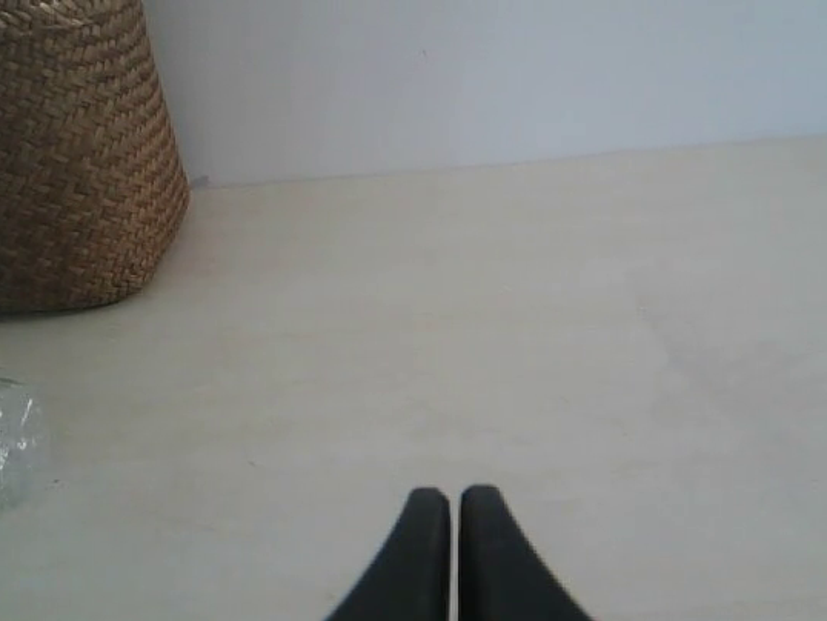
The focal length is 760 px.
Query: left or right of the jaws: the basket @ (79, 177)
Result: left
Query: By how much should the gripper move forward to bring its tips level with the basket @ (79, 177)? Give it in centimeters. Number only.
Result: 37.5
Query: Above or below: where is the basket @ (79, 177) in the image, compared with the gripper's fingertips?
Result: above
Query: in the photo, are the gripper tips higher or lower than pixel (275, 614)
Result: higher
